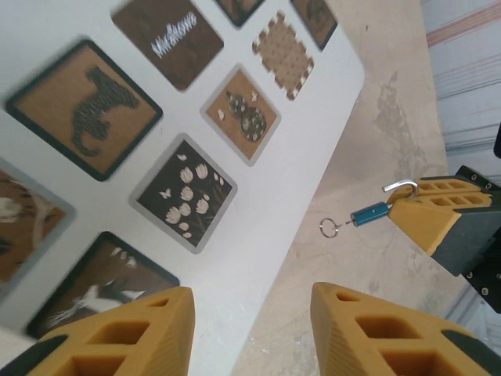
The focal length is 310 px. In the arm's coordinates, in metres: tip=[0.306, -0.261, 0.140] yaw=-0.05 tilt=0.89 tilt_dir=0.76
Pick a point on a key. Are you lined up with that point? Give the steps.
Key: at (329, 228)
Where the gripper would land, going straight down: (182, 280)
Offset right in the picture ≈ 0.214 m
Offset up in the picture ≈ 0.024 m
Picture right, in the arm's axes = (cos(yaw), sin(yaw)) = (cos(-0.05), sin(-0.05)) = (0.999, -0.050)
Picture up, in the arm's axes = (-sin(yaw), cos(yaw)) = (0.050, 0.999)
Move = offset right × picture right + offset up × picture up = 0.214 × (0.999, -0.050) + 0.024 × (0.050, 0.999) = (0.215, 0.013) m
Target = tip + move = (0.306, -0.261) + (0.215, 0.013) = (0.521, -0.248) m
Distance to move = √(0.215² + 0.013²) = 0.215 m
Lined up (within 0.02 m)? 0.215 ≥ 0.02, so no
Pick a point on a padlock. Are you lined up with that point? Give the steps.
Padlock: at (370, 214)
Where the gripper would land, going straight down: (182, 280)
Offset right in the picture ≈ 0.146 m
Offset up in the picture ≈ 0.032 m
Picture right, in the arm's axes = (cos(yaw), sin(yaw)) = (cos(-0.05), sin(-0.05)) = (0.999, -0.050)
Picture up, in the arm's axes = (-sin(yaw), cos(yaw)) = (0.050, 0.999)
Move = offset right × picture right + offset up × picture up = 0.146 × (0.999, -0.050) + 0.032 × (0.050, 0.999) = (0.147, 0.025) m
Target = tip + move = (0.306, -0.261) + (0.147, 0.025) = (0.453, -0.236) m
Distance to move = √(0.147² + 0.025²) = 0.149 m
Lined up (within 0.02 m)? 0.149 ≥ 0.02, so no
